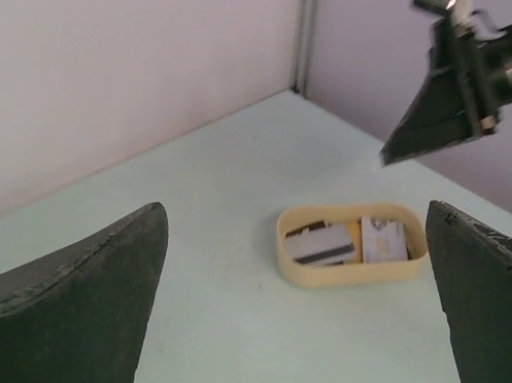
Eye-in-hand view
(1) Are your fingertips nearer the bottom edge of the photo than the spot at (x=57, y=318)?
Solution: No.
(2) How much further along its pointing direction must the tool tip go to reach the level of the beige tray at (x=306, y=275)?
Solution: 13.9 centimeters.
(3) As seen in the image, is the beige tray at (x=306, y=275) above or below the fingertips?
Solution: Below.
